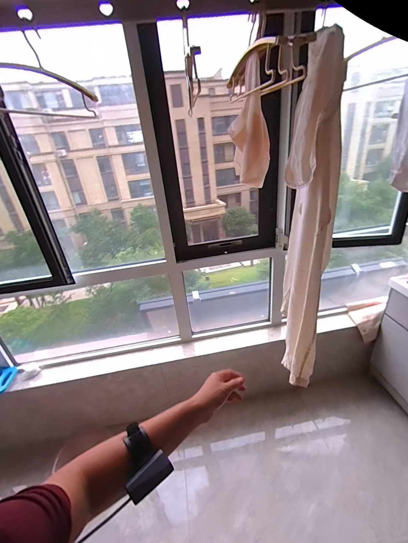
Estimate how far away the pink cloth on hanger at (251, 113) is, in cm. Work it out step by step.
Edge pixels: (246, 60), (262, 187)
Physical size: about 32.9 cm
Size in the image = sqrt((262 - 246)^2 + (187 - 60)^2) = 128 px
Focal length: about 240 px
Depth = focal length * physical size / size in the image = 240 * 32.9 / 128 = 61.7 cm
